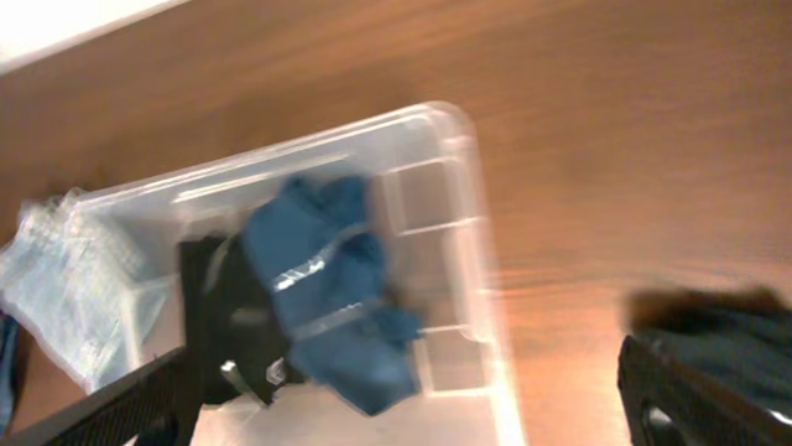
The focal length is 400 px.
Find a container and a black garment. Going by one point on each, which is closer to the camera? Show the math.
Container: at (408, 148), depth ≈ 37.6 cm
Black garment: at (235, 335), depth ≈ 41.7 cm
Comparison: 37.6 < 41.7
Closer: container
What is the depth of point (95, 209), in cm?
39.1
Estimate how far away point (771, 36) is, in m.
0.34
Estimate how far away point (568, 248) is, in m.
0.39
